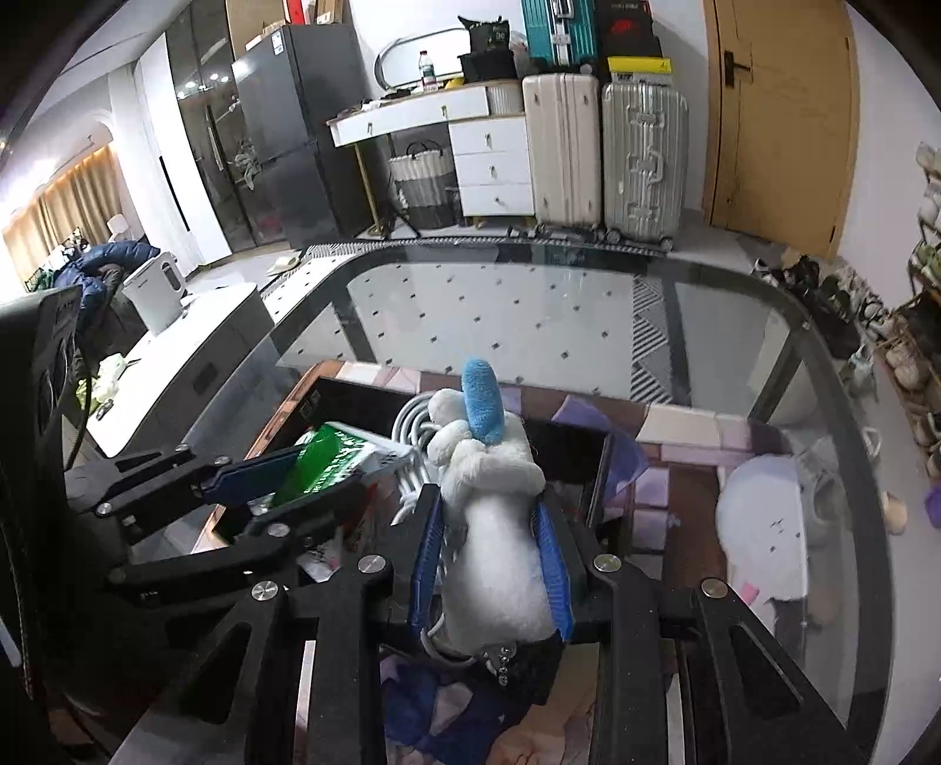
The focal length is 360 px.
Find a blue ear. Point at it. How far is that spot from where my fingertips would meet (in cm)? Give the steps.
Where the fingertips would meet: pixel (490, 507), depth ≈ 12.9 cm
Blue ear: pixel (481, 401), depth ≈ 12.6 cm
Forward = object depth - fingertip depth = 12.6 - 12.9 = -0.3 cm
Right of the fingertips ≈ -0.3 cm
Down from the fingertips ≈ -3.9 cm
Distance = √(forward² + right² + down²) = √((-0.3)² + (-0.3)² + (-3.9)²) = 3.9 cm
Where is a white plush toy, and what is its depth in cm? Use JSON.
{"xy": [494, 530], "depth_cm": 10.3}
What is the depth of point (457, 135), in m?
1.229
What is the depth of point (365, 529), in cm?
14.7
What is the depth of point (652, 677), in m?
0.044
